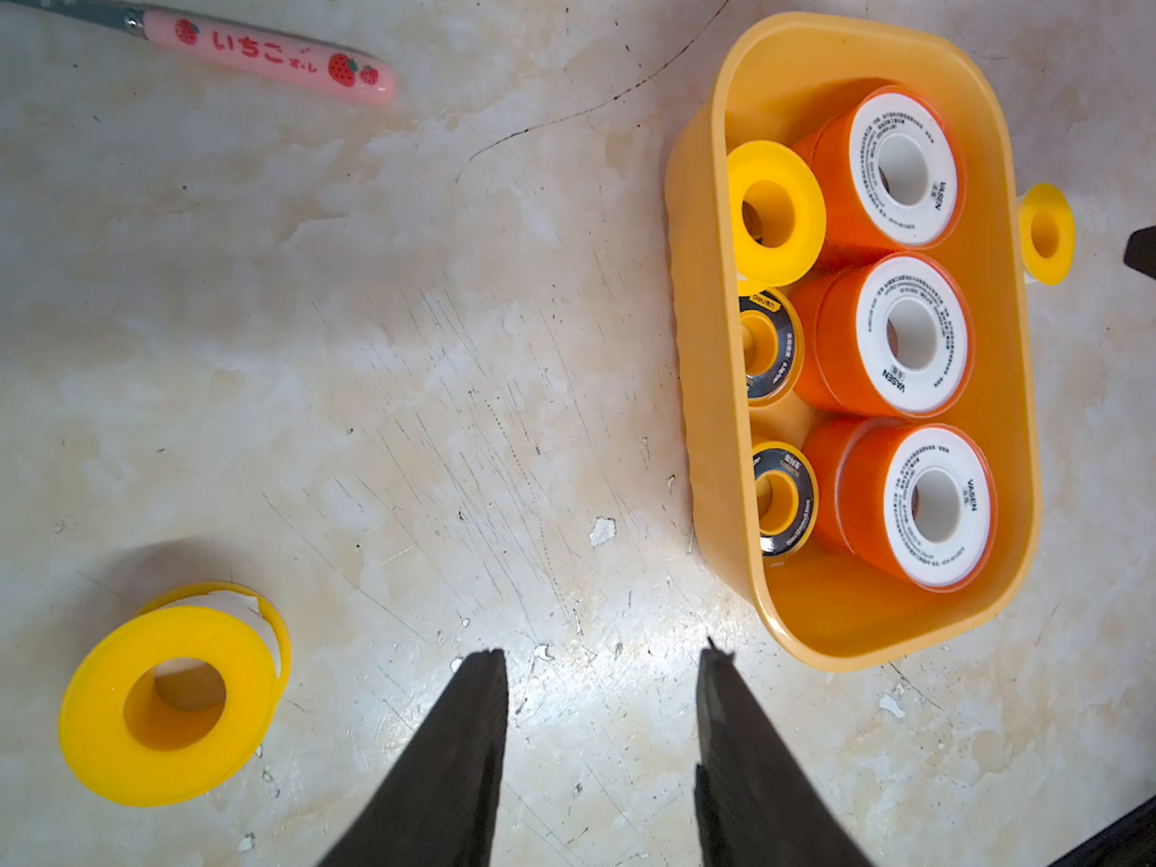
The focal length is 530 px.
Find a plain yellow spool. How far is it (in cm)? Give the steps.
Position in the image: (147, 754)
Edges: (123, 625), (237, 770)
Size in the image = √((237 - 123)² + (770 - 625)²) = 184 px
Real size ≈ 5.6 cm
Depth = focal length · real size / size in the image = 530 · 5.6 / 184 = 16.1 cm
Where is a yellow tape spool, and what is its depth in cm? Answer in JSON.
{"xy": [1045, 215], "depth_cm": 32.1}
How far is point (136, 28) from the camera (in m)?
0.182
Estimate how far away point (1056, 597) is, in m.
0.340
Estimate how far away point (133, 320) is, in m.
0.183
